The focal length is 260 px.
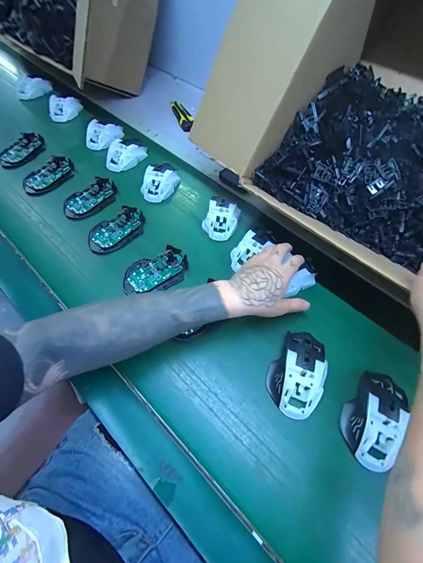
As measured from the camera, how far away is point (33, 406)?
2.200 feet

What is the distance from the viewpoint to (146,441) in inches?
12.80

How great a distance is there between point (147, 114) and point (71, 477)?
32.12 inches

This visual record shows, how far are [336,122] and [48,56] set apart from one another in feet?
2.44

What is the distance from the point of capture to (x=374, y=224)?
0.42m

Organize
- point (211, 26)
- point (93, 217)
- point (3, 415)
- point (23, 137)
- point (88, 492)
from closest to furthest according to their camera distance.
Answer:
point (3, 415) < point (88, 492) < point (93, 217) < point (23, 137) < point (211, 26)

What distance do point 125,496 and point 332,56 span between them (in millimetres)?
741

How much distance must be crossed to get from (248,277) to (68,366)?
0.796 feet

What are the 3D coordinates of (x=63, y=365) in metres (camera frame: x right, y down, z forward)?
(-0.163, 0.093, 0.284)

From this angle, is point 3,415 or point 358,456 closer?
point 3,415

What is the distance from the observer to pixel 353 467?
0.34 m

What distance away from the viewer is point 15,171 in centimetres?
56.1

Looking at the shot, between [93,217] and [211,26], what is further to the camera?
[211,26]

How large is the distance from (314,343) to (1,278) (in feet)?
1.68

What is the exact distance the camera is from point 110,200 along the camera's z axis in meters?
0.54

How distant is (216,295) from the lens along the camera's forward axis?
0.33 meters

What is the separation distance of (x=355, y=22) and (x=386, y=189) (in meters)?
0.24

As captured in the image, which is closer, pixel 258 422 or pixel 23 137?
pixel 258 422

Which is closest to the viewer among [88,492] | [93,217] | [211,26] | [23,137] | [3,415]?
[3,415]

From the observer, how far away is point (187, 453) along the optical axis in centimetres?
32.2

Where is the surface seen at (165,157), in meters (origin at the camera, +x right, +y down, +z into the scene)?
(-0.111, -0.301, 0.625)

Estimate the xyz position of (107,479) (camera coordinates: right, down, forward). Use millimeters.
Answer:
(-166, 317, 412)

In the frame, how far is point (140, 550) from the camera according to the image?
34.4 centimetres
